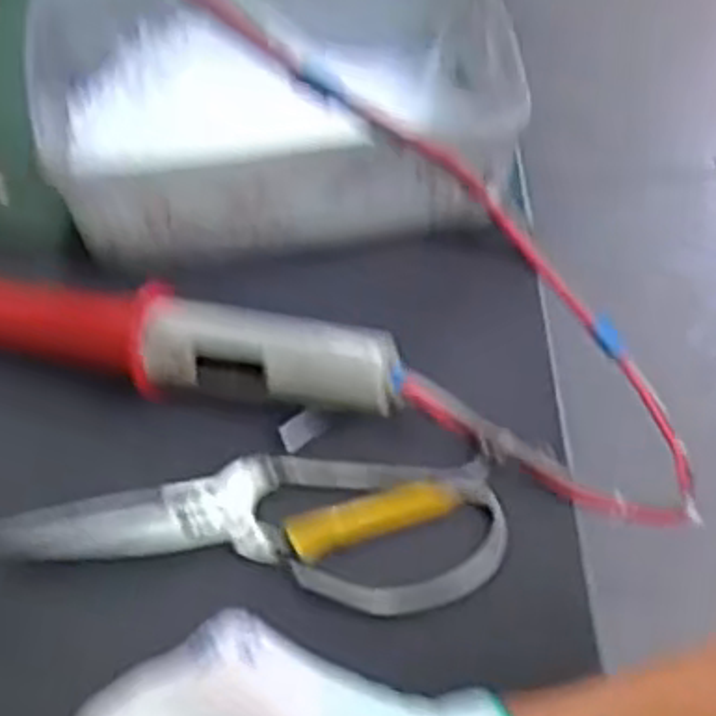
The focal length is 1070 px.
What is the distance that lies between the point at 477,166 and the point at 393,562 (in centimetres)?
19.3

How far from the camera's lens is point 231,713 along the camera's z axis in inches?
11.74

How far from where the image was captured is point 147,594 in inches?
17.12

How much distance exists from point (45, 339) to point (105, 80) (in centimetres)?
16.5

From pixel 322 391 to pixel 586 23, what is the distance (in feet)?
4.989

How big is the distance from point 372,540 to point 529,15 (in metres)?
1.488

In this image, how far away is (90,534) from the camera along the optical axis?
1.432 feet

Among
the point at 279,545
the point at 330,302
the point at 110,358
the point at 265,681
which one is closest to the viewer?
the point at 265,681

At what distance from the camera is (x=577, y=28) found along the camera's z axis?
181.2 cm

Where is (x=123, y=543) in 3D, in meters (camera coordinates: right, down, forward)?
(-0.093, 0.075, 0.436)

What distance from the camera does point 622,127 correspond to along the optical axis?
1843 mm

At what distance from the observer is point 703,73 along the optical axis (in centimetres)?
188.9

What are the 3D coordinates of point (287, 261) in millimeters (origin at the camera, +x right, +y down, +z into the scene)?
(-33, -45, 530)

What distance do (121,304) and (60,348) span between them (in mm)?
33

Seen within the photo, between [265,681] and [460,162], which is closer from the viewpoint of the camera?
[265,681]

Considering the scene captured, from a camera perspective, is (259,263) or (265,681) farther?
(259,263)

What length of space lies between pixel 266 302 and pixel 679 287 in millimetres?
1078

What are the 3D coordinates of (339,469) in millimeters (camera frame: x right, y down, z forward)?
(-8, 48, 457)

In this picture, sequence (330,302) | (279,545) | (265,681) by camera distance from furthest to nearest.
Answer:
(330,302) > (279,545) > (265,681)

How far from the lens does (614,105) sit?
1850 mm

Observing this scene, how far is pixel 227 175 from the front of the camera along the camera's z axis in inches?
19.46

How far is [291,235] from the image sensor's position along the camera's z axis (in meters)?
0.522
